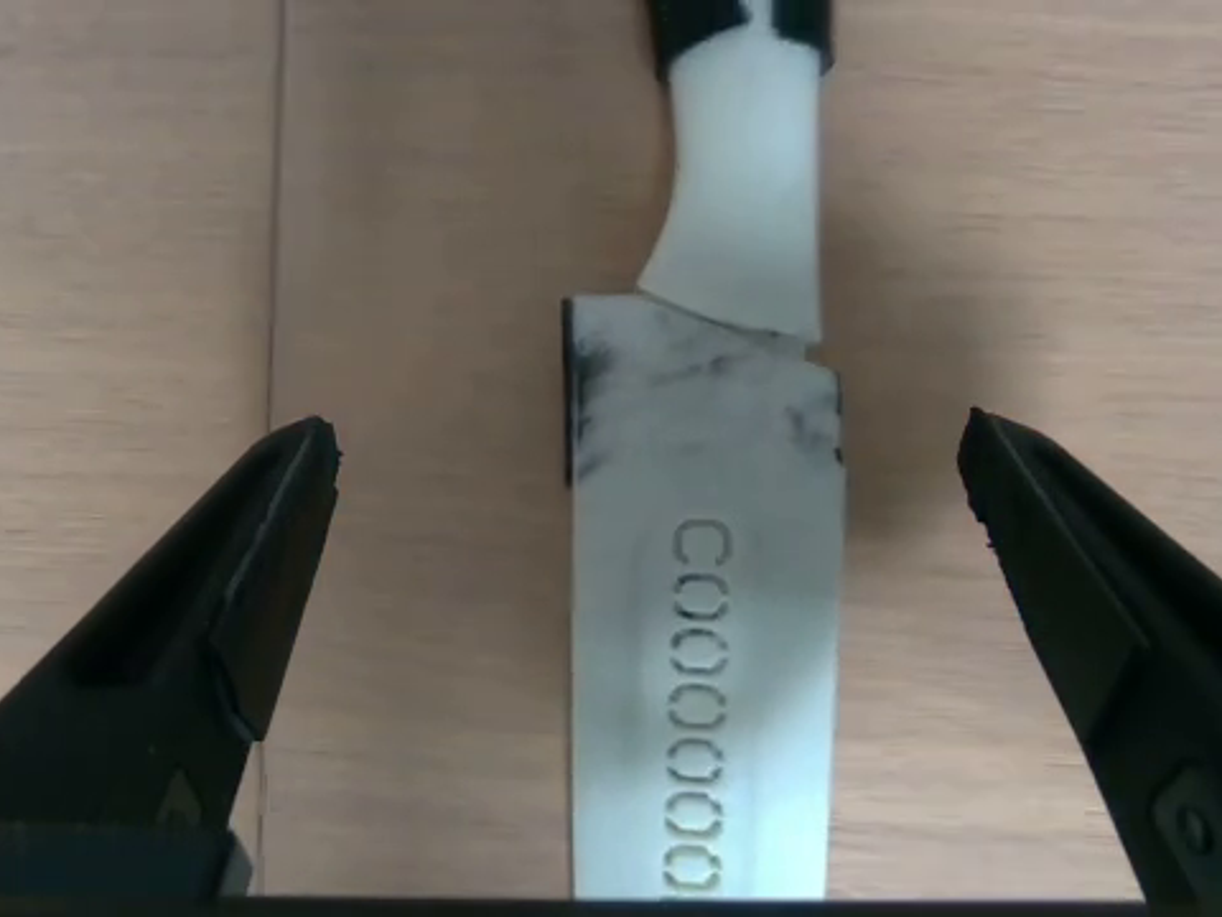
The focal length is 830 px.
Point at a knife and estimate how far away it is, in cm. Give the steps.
Location: (706, 459)
Opposite edges: (568, 452), (837, 447)
Size in pixels = √((837 − 568)² + (452 − 447)²) = 269 px
Physical size ≈ 4.7 cm
Depth = focal length × physical size / size in pixels = 830 × 4.7 / 269 = 14.5 cm
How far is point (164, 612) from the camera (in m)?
0.08
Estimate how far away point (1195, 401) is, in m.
0.16
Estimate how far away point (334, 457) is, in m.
0.12
